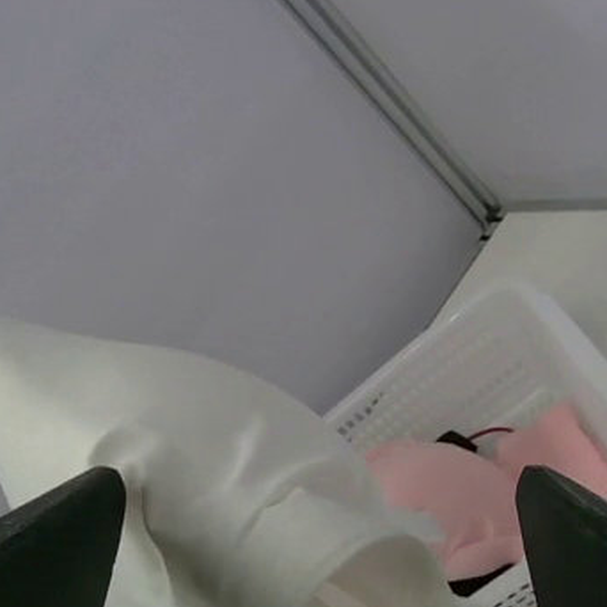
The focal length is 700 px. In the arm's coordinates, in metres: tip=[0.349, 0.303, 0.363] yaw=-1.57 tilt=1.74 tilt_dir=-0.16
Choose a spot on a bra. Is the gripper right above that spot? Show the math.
Bra: pixel (215, 487)
Spot straight below the gripper: (319, 478)
Error right in the picture ≈ -0.016 m
Error up in the picture ≈ -0.003 m
Picture right, in the arm's axes = (cos(yaw), sin(yaw)) = (cos(-1.57), sin(-1.57)) = (0.001, -1.000)
Picture up, in the arm's axes = (-sin(yaw), cos(yaw)) = (1.000, 0.001)
Move = error right · picture right + error up · picture up = -0.016 · (0.001, -1.000) + (-0.003) · (1.000, 0.001) = (-0.003, 0.016) m
Goal = tip + move = (0.349, 0.303) + (-0.003, 0.016) = (0.346, 0.319) m
Distance to move = √((-0.003)² + 0.016²) = 0.016 m
Lined up (within 0.02 m)? 0.016 < 0.02, so yes
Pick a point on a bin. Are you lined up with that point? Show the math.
Bin: pixel (568, 370)
Spot straight below the gripper: (319, 478)
Error right in the picture ≈ 0.008 m
Error up in the picture ≈ 0.294 m
Picture right, in the arm's axes = (cos(yaw), sin(yaw)) = (cos(-1.57), sin(-1.57)) = (0.001, -1.000)
Picture up, in the arm's axes = (-sin(yaw), cos(yaw)) = (1.000, 0.001)
Move = error right · picture right + error up · picture up = 0.008 · (0.001, -1.000) + 0.294 · (1.000, 0.001) = (0.294, -0.008) m
Goal = tip + move = (0.349, 0.303) + (0.294, -0.008) = (0.643, 0.295) m
Distance to move = √(0.294² + (-0.008)²) = 0.294 m
Lined up (within 0.02 m)? 0.294 ≥ 0.02, so no
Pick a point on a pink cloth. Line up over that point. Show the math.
Pink cloth: pixel (471, 487)
Spot straight below the gripper: (319, 478)
Error right in the picture ≈ -0.094 m (measured in the arm's xy plane; from this camera angle, the point appears right of the landing spot)
Error up in the picture ≈ 0.256 m
Picture right, in the arm's axes = (cos(yaw), sin(yaw)) = (cos(-1.57), sin(-1.57)) = (0.001, -1.000)
Picture up, in the arm's axes = (-sin(yaw), cos(yaw)) = (1.000, 0.001)
Move = error right · picture right + error up · picture up = -0.094 · (0.001, -1.000) + 0.256 · (1.000, 0.001) = (0.256, 0.094) m
Goal = tip + move = (0.349, 0.303) + (0.256, 0.094) = (0.605, 0.397) m
Distance to move = √(0.256² + 0.094²) = 0.273 m
Lined up already (within 0.02 m)? 0.273 ≥ 0.02, so no
